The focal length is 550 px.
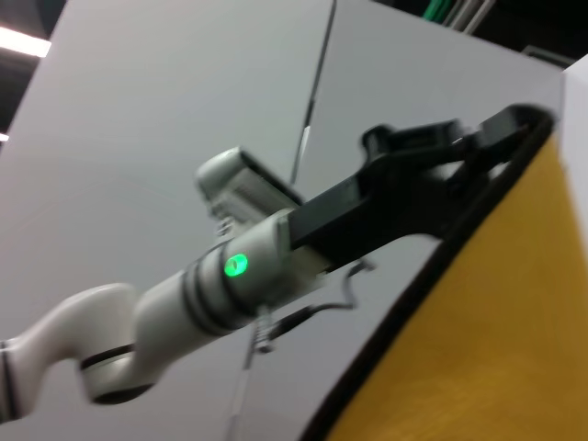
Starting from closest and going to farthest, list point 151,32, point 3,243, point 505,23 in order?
point 3,243 < point 151,32 < point 505,23

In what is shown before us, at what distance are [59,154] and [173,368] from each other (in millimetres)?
315

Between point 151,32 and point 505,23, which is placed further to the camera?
point 505,23

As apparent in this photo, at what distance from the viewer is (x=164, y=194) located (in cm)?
73.3

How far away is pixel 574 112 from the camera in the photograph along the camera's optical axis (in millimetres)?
884

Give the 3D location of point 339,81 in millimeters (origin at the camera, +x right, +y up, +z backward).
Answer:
(59, 211, -832)

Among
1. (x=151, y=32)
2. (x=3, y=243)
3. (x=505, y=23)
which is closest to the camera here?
(x=3, y=243)

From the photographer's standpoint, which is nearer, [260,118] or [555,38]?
[260,118]

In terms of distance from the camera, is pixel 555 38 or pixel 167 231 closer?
pixel 167 231

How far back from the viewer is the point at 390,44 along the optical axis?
0.863 m

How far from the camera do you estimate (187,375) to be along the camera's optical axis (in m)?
0.653

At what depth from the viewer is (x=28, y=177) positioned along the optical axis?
707 mm

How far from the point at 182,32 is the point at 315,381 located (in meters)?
0.527

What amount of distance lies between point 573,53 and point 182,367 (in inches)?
108.99

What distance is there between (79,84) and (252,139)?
0.245 m

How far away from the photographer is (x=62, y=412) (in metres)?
0.612

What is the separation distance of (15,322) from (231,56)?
459 millimetres

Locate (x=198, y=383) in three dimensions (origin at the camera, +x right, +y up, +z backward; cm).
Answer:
(-11.8, -18.8, -65.2)

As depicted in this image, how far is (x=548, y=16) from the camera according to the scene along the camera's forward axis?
105.95 inches

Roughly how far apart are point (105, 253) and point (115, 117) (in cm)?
19.5

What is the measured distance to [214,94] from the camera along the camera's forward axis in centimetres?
79.7

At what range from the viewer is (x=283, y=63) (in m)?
0.830

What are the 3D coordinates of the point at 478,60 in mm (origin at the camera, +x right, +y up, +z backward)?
(282, 257, -888)
